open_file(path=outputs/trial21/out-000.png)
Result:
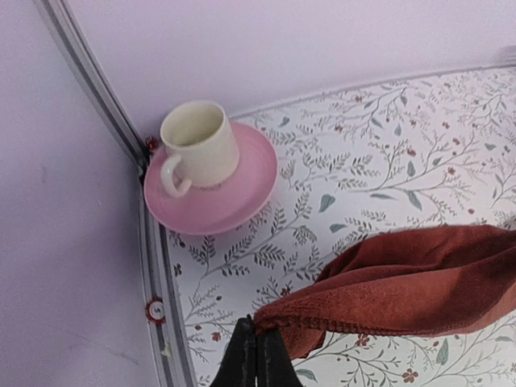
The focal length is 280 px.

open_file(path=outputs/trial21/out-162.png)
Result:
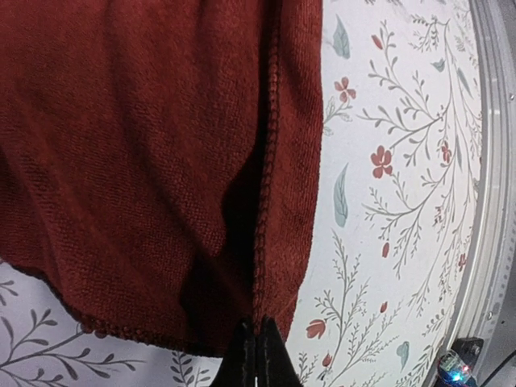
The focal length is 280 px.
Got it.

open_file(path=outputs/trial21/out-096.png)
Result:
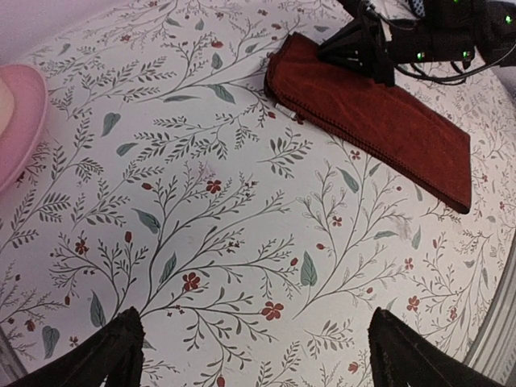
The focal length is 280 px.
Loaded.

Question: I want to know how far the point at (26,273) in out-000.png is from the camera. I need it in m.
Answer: 0.162

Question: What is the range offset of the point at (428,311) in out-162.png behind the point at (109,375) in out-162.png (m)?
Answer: 0.070

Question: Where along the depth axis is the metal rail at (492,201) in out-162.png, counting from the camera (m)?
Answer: 0.203

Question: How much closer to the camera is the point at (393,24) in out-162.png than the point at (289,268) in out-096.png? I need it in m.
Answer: 0.083

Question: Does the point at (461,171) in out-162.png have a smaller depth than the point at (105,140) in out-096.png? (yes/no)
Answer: Yes

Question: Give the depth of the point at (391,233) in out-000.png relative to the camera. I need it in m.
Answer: 0.313

